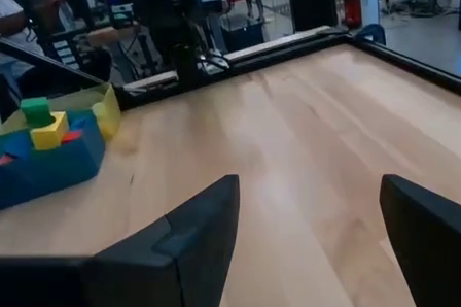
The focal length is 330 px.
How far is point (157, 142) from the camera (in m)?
0.511
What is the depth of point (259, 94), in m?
0.584
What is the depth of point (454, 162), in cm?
35.0
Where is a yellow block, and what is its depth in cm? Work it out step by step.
Location: (48, 134)
Edges: (35, 145), (67, 120)
Apparent span = √((67 − 35)² + (145 − 120)²) = 41 px
Physical span ≈ 5.1 cm
Distance from the camera = focal length × physical span / apparent span = 330 × 5.1 / 41 = 41.0 cm
